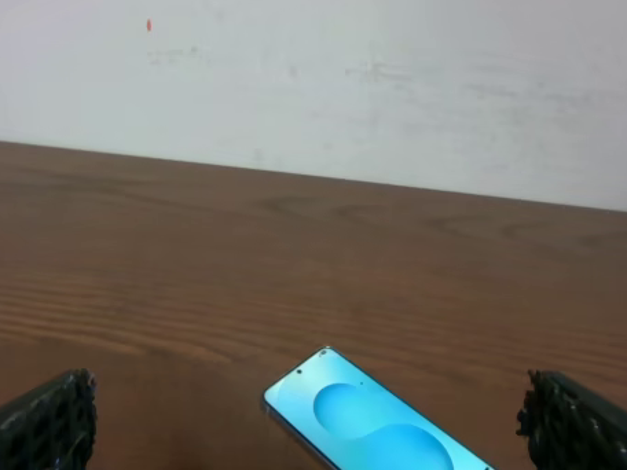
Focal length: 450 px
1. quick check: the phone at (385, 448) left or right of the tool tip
right
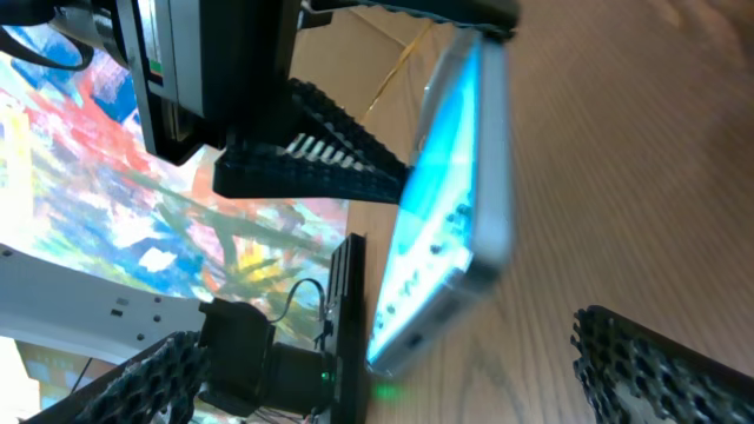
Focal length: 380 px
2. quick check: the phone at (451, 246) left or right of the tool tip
right
